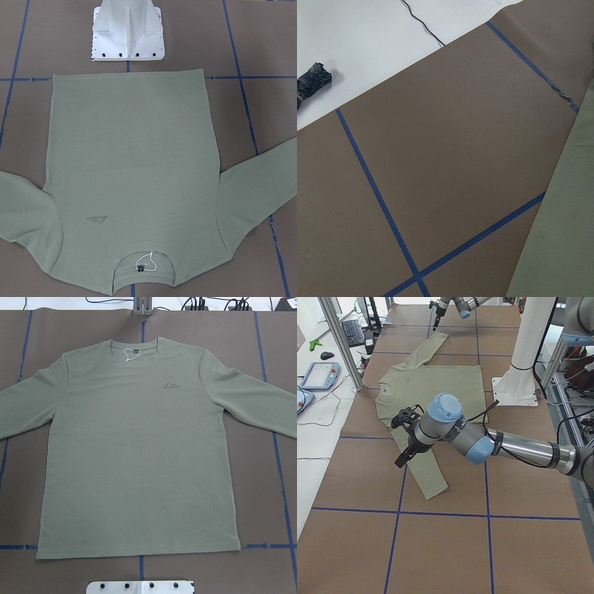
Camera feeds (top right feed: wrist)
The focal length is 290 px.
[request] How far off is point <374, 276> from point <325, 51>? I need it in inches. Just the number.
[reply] 27.3
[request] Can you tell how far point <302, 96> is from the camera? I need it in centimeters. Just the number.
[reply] 78.8
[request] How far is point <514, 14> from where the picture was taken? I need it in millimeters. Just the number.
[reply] 670
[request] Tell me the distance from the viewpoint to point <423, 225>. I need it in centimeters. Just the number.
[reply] 49.9
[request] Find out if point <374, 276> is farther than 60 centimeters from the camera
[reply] Nope
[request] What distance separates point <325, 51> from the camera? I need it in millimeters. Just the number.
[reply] 876
